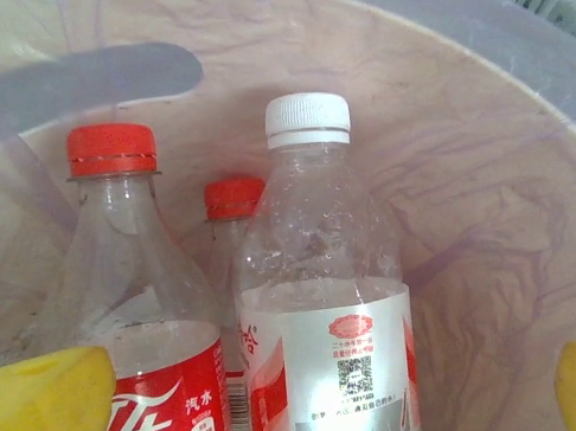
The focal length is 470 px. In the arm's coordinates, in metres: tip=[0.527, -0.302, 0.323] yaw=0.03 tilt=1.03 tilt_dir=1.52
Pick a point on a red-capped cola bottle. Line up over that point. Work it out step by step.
Red-capped cola bottle: pixel (136, 268)
Where the gripper would land: (308, 414)
Error right in the image: about -0.061 m
Error up in the image: about 0.044 m
Image right, in the arm's axes = (cos(yaw), sin(yaw)) = (cos(0.03), sin(0.03)) = (1.000, 0.030)
Image up, in the arm's axes = (-sin(yaw), cos(yaw)) = (-0.030, 1.000)
Move = error right * image right + error up * image up = -0.061 * (1.000, 0.030) + 0.044 * (-0.030, 1.000) = (-0.062, 0.042) m
New position = tip + move = (0.527, -0.302) + (-0.062, 0.042) = (0.465, -0.260) m
Distance to move = sqrt((-0.062)^2 + 0.042^2) = 0.075 m
Lined up before moving (within 0.02 m)? 0.075 >= 0.02, so no
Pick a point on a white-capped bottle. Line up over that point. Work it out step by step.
White-capped bottle: pixel (325, 302)
Where the gripper would land: (308, 414)
Error right in the image: about 0.004 m
Error up in the image: about 0.032 m
Image right, in the arm's axes = (cos(yaw), sin(yaw)) = (cos(0.03), sin(0.03)) = (1.000, 0.030)
Image up, in the arm's axes = (-sin(yaw), cos(yaw)) = (-0.030, 1.000)
Move = error right * image right + error up * image up = 0.004 * (1.000, 0.030) + 0.032 * (-0.030, 1.000) = (0.003, 0.032) m
New position = tip + move = (0.527, -0.302) + (0.003, 0.032) = (0.530, -0.270) m
Distance to move = sqrt(0.003^2 + 0.032^2) = 0.032 m
Lined up before moving (within 0.02 m)? 0.032 >= 0.02, so no
